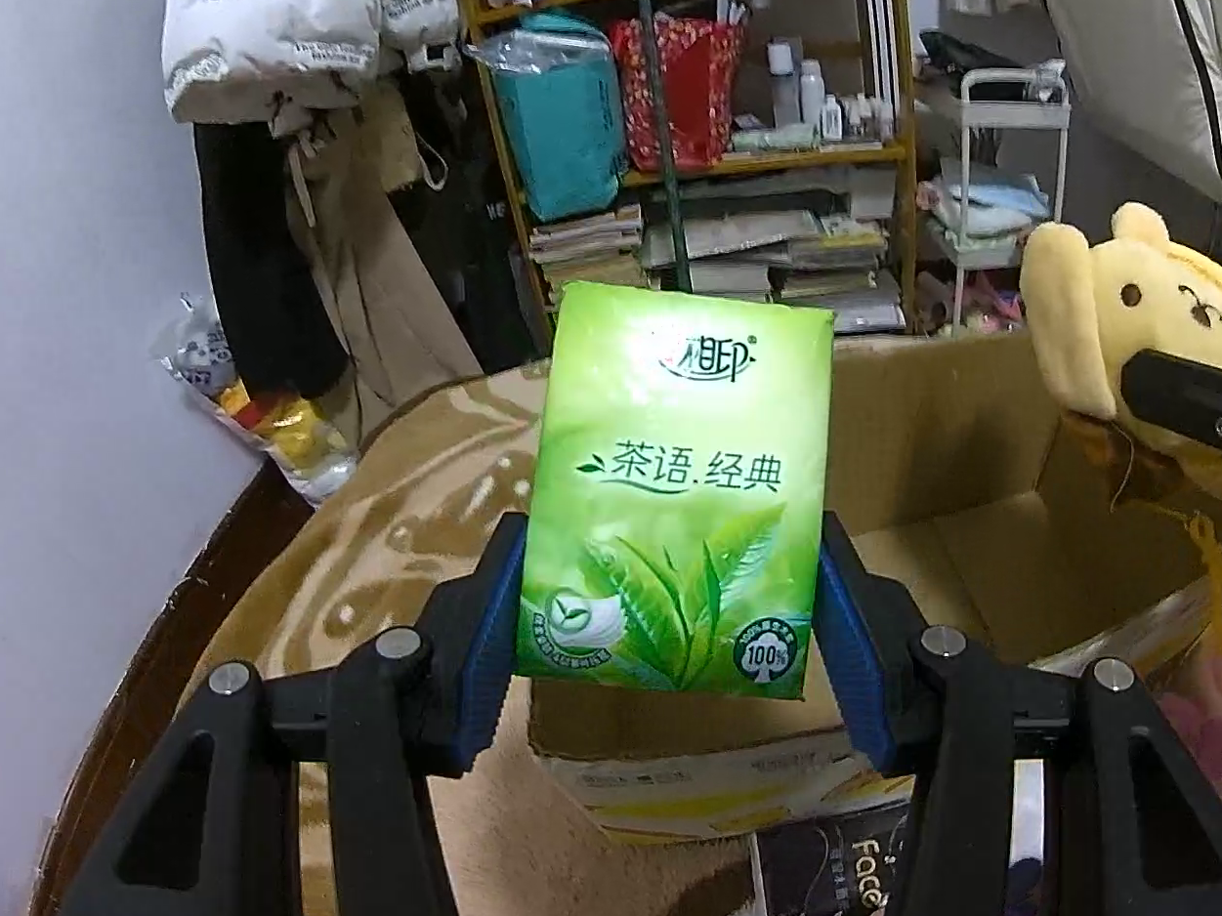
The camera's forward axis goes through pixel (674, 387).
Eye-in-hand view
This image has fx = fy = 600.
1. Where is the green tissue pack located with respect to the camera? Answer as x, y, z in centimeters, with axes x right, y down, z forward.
(0.1, 2.0, 9.7)
